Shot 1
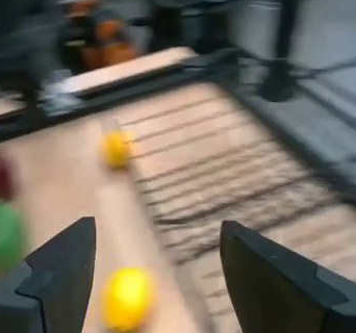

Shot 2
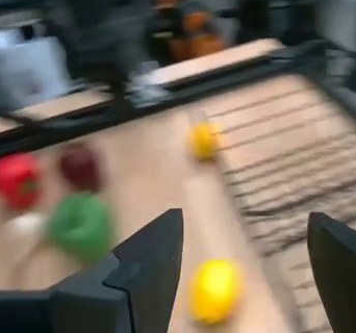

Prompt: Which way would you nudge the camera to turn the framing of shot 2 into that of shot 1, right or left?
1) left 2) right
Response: 2

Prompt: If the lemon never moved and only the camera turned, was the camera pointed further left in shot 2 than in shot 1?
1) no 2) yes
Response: 2

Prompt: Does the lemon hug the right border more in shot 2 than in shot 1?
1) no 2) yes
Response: 2

